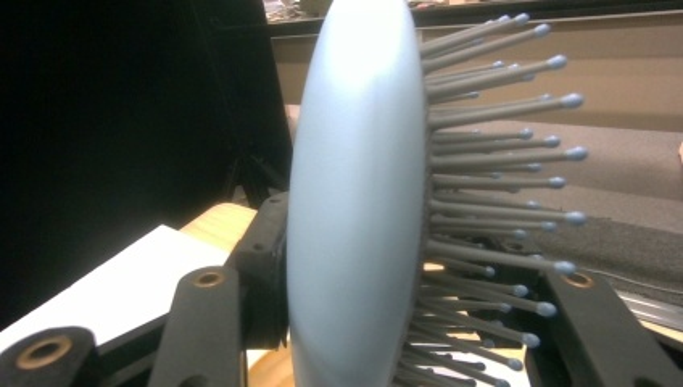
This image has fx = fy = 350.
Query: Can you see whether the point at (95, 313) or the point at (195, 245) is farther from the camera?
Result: the point at (195, 245)
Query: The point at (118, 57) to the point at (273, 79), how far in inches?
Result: ~19.0 inches
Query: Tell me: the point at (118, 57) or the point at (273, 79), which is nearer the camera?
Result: the point at (118, 57)
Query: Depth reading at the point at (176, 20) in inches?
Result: ~46.6 inches
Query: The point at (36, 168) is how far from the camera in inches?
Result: ~37.0 inches
